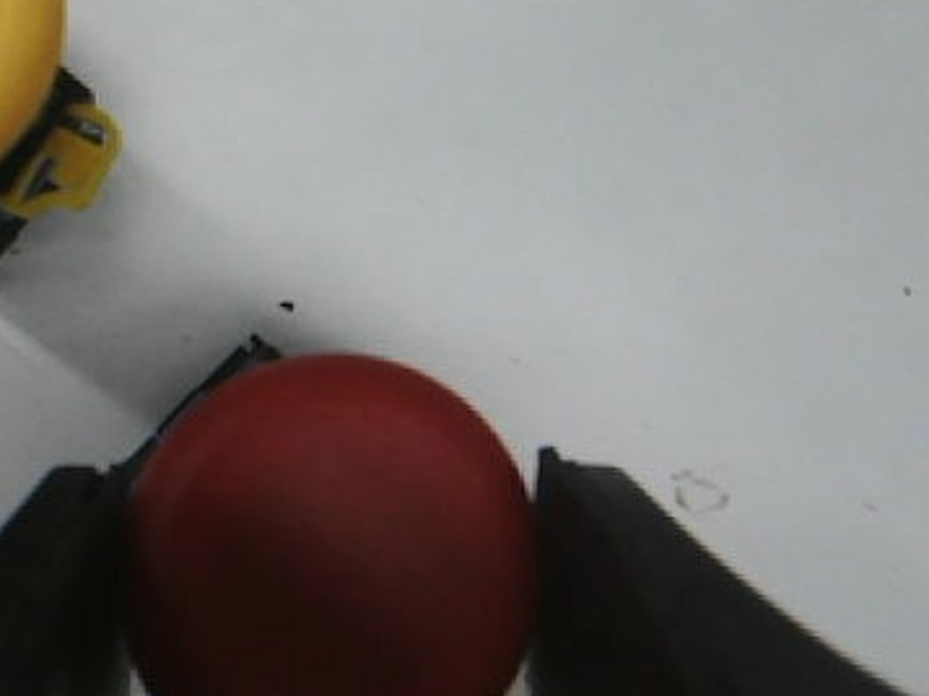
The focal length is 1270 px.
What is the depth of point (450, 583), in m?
0.111
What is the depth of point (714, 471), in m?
0.202
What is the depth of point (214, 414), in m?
0.115
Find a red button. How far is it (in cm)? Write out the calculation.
Location: (336, 531)
Opposite edges: (131, 573), (535, 573)
Apparent size = 535 - 131 = 404 px
Actual size ≈ 3.6 cm
Depth = focal length · actual size / apparent size = 1270 · 3.6 / 404 = 11.3 cm
